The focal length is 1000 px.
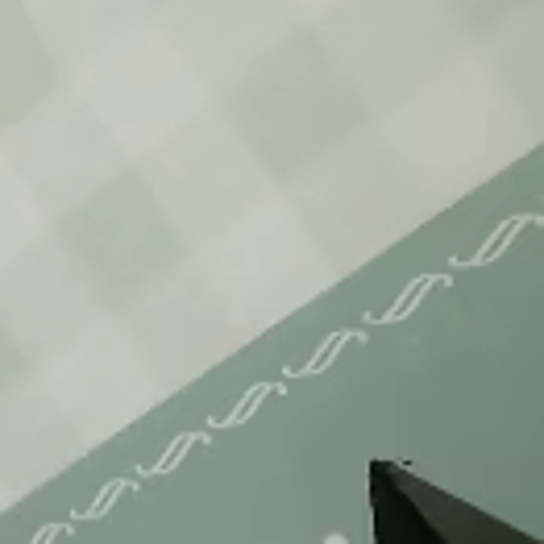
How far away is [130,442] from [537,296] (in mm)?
158

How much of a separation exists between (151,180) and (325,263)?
70 mm

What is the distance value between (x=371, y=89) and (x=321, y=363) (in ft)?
0.320

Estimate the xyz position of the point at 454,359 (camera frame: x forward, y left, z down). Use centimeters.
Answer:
(35.4, -6.4, 3.1)

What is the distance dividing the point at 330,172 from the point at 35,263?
0.117 m

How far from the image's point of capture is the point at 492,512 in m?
0.359

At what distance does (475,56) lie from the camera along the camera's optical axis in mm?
340

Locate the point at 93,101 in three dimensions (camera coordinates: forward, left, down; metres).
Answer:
(0.365, 0.065, -0.062)

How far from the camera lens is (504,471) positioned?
14.02 inches

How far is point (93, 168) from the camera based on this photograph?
0.369 m

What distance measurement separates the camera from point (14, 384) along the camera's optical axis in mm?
386

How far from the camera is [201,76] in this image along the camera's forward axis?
0.357 m

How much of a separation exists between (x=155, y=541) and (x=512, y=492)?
0.445 ft

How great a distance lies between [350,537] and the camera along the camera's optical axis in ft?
1.210

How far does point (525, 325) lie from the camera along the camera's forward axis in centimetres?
34.9

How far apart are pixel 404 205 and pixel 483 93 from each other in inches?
1.75

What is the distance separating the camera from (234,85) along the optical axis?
35.5 centimetres

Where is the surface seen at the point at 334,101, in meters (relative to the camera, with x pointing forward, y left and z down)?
(0.350, -0.021, -0.058)
